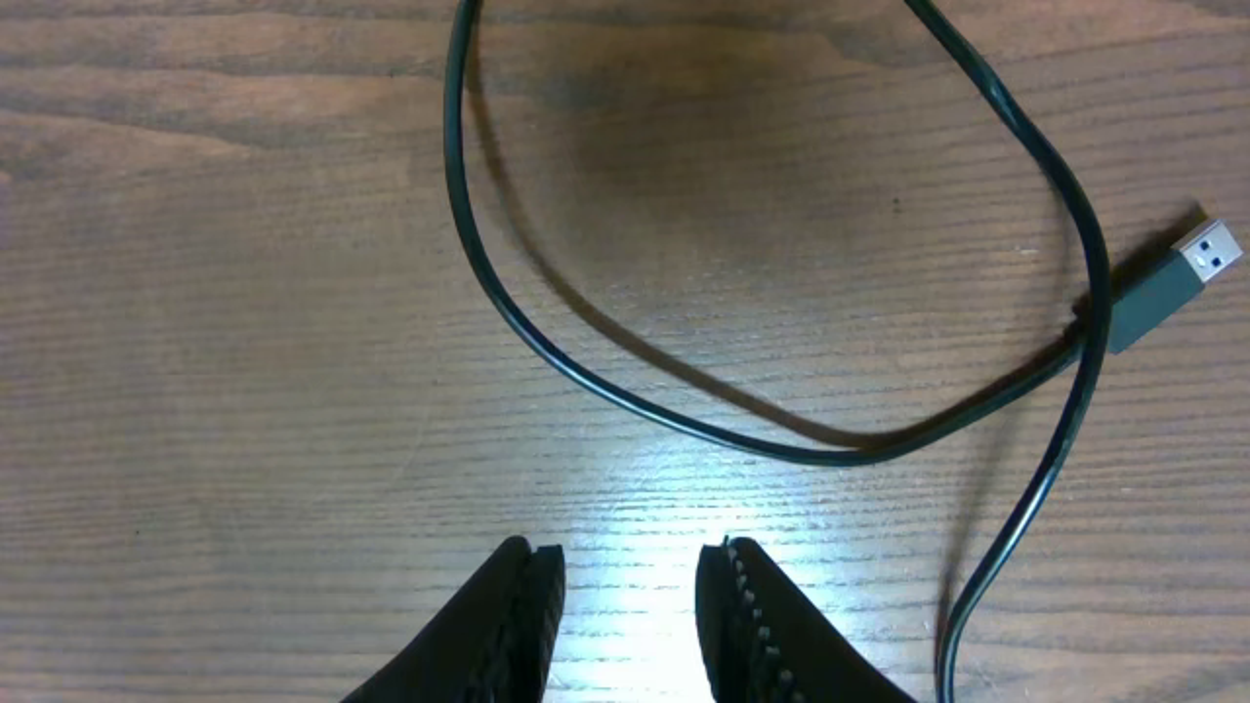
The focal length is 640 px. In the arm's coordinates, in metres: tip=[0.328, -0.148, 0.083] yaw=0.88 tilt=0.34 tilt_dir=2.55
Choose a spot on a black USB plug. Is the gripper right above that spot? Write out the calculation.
Black USB plug: pixel (1204, 252)
Going straight down, the gripper lands at: (637, 430)
Error right in the picture ≈ 0.149 m
Error up in the picture ≈ 0.053 m
Picture right, in the arm's axes = (cos(yaw), sin(yaw)) = (cos(0.88), sin(0.88)) = (0.637, 0.771)
Picture up, in the arm's axes = (-sin(yaw), cos(yaw)) = (-0.771, 0.637)
Move = error right × picture right + error up × picture up = 0.149 × (0.637, 0.771) + 0.053 × (-0.771, 0.637) = (0.054, 0.149) m
Target = tip + move = (0.328, -0.148) + (0.054, 0.149) = (0.382, 0.001) m
Length of the move = √(0.054² + 0.149²) = 0.158 m
Lined up (within 0.02 m)? 0.158 ≥ 0.02, so no
